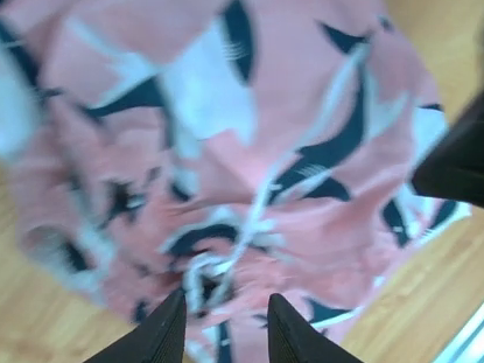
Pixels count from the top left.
What's the left-right separation from the fingertips to the pink patterned garment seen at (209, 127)?
left by 0.4 inches

After a 12 inches push forward along its pointing axis, is the end effector still shy of the pink patterned garment?
no

